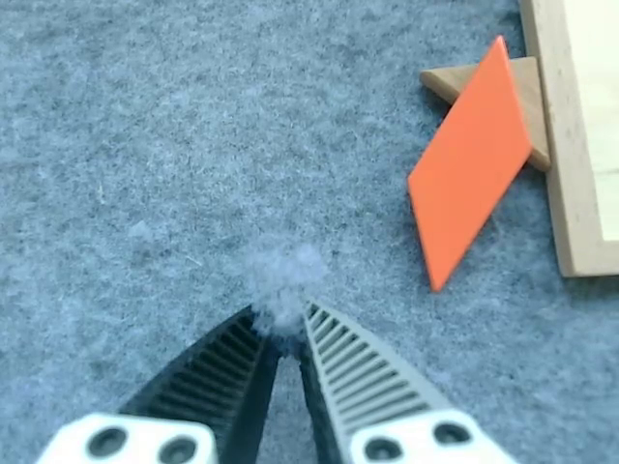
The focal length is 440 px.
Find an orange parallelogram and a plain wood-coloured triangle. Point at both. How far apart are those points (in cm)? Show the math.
Orange parallelogram: pixel (470, 163), depth: about 11.6 cm
Plain wood-coloured triangle: pixel (455, 82), depth: about 12.7 cm
Offset in the image plane: about 2.5 cm
Depth offset = 12.7 - 11.6 = 1.1 cm
Straight-line distance = sqrt(offset in the image plane^2 + depth offset^2) = sqrt(2.5^2 + 1.1^2) = 2.7 cm
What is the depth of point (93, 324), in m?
0.133
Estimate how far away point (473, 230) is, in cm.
11.5
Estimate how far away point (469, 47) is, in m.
0.136
